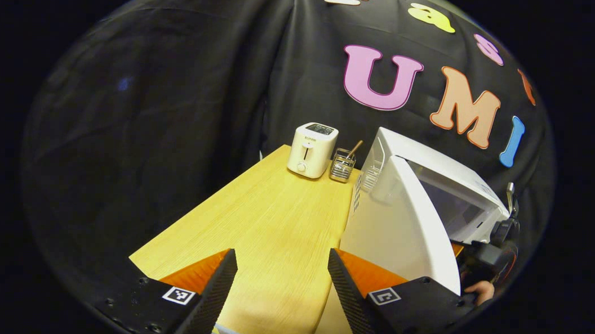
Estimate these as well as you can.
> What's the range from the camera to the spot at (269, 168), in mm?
605 mm.
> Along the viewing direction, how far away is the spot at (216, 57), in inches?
18.0 in.
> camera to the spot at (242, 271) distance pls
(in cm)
25.6 cm.
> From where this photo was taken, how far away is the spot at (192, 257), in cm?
24.6 cm.
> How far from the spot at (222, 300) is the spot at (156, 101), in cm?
52.7 cm.
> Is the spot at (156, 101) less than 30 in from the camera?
Yes.
